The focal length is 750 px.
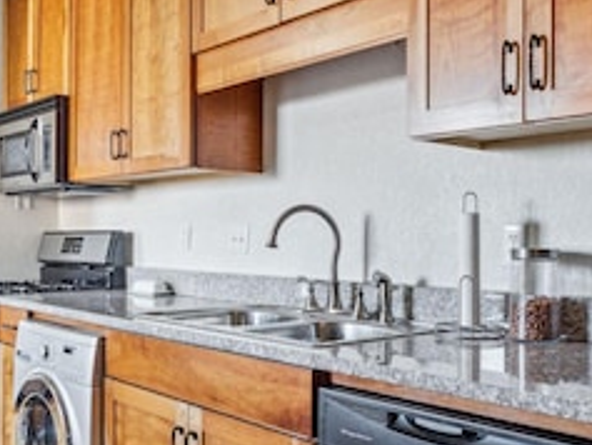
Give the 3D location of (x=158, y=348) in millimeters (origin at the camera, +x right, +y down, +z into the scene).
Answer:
(-374, 342, 2025)

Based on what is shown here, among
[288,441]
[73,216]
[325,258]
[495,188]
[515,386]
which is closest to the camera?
[515,386]

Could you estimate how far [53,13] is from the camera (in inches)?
132

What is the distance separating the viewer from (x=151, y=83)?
2673 mm

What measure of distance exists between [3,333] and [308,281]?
1.27 meters

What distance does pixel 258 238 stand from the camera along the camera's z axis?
2762 mm

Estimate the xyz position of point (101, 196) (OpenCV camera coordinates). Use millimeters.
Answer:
(-947, -125, 3618)

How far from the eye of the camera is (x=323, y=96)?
250 cm

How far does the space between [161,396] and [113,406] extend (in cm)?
26

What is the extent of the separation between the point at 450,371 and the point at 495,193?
2.52ft

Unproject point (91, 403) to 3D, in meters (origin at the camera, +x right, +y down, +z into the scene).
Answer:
(-0.62, 0.54, 2.24)

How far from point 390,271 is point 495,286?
364 millimetres

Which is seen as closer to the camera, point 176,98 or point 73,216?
point 176,98

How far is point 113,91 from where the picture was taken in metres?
2.89

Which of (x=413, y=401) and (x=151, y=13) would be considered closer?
(x=413, y=401)

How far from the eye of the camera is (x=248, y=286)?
9.03ft

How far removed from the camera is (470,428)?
4.23 feet

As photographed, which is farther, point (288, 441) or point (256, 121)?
point (256, 121)

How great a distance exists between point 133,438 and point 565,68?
148 cm

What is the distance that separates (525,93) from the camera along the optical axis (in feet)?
5.22

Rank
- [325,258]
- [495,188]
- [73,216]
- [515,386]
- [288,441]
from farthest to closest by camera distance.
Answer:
[73,216] > [325,258] > [495,188] > [288,441] > [515,386]

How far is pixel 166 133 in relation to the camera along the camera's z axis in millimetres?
2597

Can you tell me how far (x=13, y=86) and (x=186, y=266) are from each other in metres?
1.42
